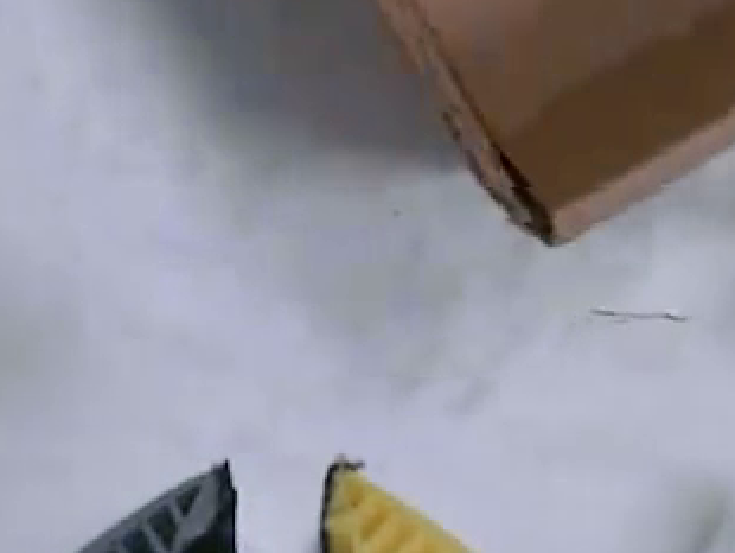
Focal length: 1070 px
For this photo, is the spot at x=662, y=60 or the spot at x=152, y=480 closer to the camera?

the spot at x=662, y=60

So how far is the spot at x=691, y=532 from the spot at x=311, y=506 in m?

0.069m

Depth reading at the spot at x=586, y=494 in m?

0.195m

How far apart, point to point, are the spot at x=662, y=60 and the spot at x=152, y=480 in m?

0.112m

So how far away from us is the spot at x=373, y=248 in this picture in m?

0.183m

